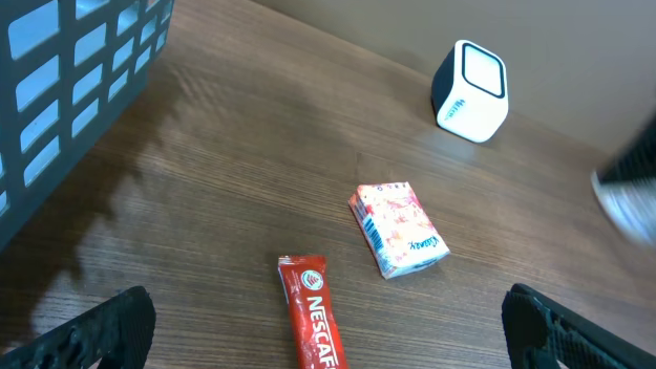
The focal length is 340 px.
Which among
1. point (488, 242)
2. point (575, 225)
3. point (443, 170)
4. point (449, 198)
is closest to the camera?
point (488, 242)

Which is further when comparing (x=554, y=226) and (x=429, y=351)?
(x=554, y=226)

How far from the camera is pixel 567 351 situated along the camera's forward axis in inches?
2.69

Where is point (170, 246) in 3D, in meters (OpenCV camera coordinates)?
(-0.097, 0.039, 0.210)

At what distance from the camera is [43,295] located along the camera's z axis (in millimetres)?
168

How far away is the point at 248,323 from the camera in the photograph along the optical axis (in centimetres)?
19.8

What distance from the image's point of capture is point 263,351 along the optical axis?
0.191 metres

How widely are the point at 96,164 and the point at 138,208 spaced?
1.77 inches

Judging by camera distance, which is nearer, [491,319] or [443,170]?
[491,319]

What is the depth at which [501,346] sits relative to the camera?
0.260m

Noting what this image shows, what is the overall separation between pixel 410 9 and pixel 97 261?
52.5 centimetres

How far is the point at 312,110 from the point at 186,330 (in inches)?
10.09

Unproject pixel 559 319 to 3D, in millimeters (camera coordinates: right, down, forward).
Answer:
(50, 29, 73)

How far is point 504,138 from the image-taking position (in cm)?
53.7

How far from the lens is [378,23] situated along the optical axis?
538 millimetres

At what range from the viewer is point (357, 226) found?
0.283 meters

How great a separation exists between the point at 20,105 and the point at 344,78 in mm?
379

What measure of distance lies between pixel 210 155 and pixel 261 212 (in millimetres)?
65

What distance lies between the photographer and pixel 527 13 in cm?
52.2

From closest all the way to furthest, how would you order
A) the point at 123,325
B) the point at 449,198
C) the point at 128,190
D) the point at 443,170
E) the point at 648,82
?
the point at 123,325
the point at 128,190
the point at 449,198
the point at 443,170
the point at 648,82

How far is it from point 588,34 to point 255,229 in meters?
0.624

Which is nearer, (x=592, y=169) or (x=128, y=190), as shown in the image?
(x=128, y=190)

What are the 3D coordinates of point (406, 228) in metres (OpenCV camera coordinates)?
(0.061, 0.033, 0.262)
